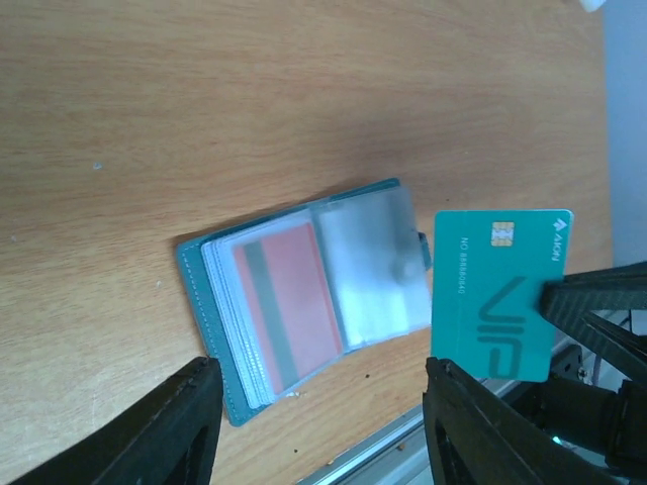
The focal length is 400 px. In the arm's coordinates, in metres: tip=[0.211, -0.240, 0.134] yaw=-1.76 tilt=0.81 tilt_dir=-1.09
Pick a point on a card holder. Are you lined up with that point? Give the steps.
Card holder: pixel (261, 268)
Where the gripper would land if it went straight down: (161, 309)
Offset right in the picture ~ 0.047 m
Offset up in the picture ~ 0.020 m
Picture right, in the arm's axes = (cos(yaw), sin(yaw)) = (cos(-1.76), sin(-1.76)) = (-0.188, -0.982)
Picture up, in the arm's axes = (-sin(yaw), cos(yaw)) = (0.982, -0.188)
Move = offset right * picture right + offset up * picture up = 0.047 * (-0.188, -0.982) + 0.020 * (0.982, -0.188) = (0.011, -0.050) m
Goal = tip + move = (0.211, -0.240) + (0.011, -0.050) = (0.222, -0.290) m
Length of the move = sqrt(0.011**2 + (-0.050)**2) = 0.051 m
Lined up (within 0.02 m)? 0.051 >= 0.02, so no
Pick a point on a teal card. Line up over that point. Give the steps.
Teal card: pixel (495, 257)
Where the gripper would land if it went straight down: (161, 309)
Offset right in the picture ~ 0.104 m
Offset up in the picture ~ 0.028 m
Picture right, in the arm's axes = (cos(yaw), sin(yaw)) = (cos(-1.76), sin(-1.76)) = (-0.188, -0.982)
Picture up, in the arm's axes = (-sin(yaw), cos(yaw)) = (0.982, -0.188)
Move = offset right * picture right + offset up * picture up = 0.104 * (-0.188, -0.982) + 0.028 * (0.982, -0.188) = (0.008, -0.107) m
Goal = tip + move = (0.211, -0.240) + (0.008, -0.107) = (0.219, -0.347) m
Length of the move = sqrt(0.008**2 + (-0.107)**2) = 0.107 m
Lined up to begin with (within 0.02 m)? 0.107 >= 0.02, so no
